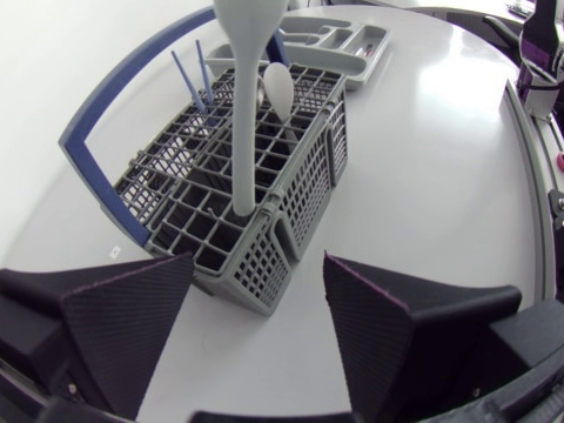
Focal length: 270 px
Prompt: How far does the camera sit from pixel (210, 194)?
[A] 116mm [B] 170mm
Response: B

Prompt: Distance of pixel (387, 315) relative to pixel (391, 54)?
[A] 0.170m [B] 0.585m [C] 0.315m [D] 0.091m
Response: B

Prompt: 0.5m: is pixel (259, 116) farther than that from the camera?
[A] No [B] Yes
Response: A

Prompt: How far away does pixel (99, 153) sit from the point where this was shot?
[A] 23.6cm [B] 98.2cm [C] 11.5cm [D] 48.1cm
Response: D

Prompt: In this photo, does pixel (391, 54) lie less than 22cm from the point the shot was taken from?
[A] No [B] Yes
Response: A

